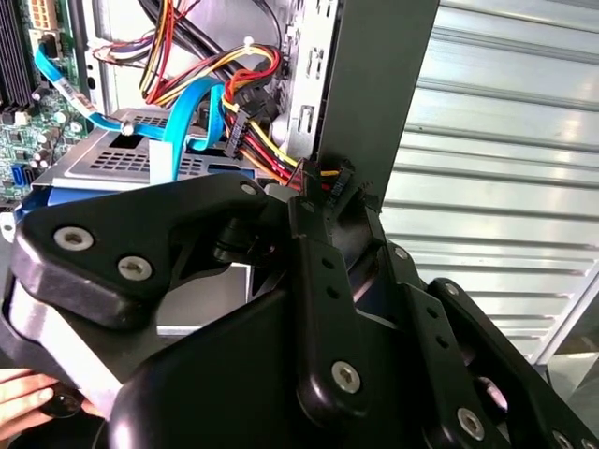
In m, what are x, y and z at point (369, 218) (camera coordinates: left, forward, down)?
(-0.027, 0.141, -0.002)

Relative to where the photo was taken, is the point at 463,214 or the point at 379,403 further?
the point at 463,214

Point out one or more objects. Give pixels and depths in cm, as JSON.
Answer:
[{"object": "black connector", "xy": [337, 184], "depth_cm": 15.3}]

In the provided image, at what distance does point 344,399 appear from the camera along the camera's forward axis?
2.43 inches

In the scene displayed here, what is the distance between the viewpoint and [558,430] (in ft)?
0.266

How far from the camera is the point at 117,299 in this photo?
0.212ft

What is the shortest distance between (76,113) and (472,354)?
31.1 centimetres

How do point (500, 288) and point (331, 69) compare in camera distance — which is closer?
point (331, 69)

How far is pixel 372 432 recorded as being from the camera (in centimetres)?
6.6

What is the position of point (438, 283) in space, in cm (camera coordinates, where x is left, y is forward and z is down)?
(-4.6, 12.0, 2.0)

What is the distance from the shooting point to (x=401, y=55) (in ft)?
0.477

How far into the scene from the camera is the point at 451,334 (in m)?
0.093

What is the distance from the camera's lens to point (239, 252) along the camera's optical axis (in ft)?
0.367

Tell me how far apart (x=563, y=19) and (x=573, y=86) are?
0.212ft

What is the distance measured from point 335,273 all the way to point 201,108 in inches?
8.97

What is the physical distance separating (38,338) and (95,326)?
0.56 inches

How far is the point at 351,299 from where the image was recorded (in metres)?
0.086

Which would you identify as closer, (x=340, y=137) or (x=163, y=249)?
(x=163, y=249)
